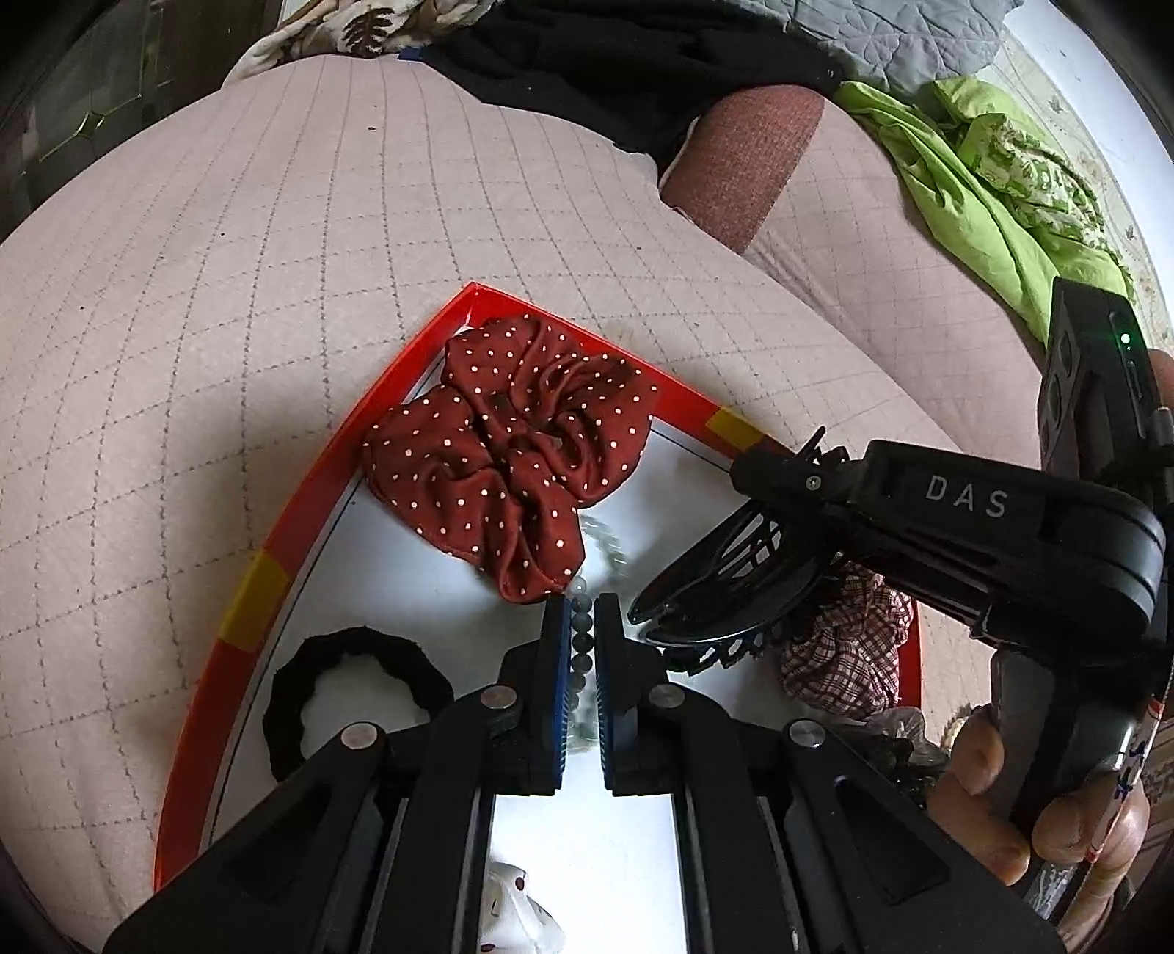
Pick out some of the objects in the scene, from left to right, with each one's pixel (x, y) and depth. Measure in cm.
- black hair tie: [293, 685], 9.3 cm
- red polka dot scrunchie: [494, 466], 12.3 cm
- plaid scrunchie: [847, 665], 15.1 cm

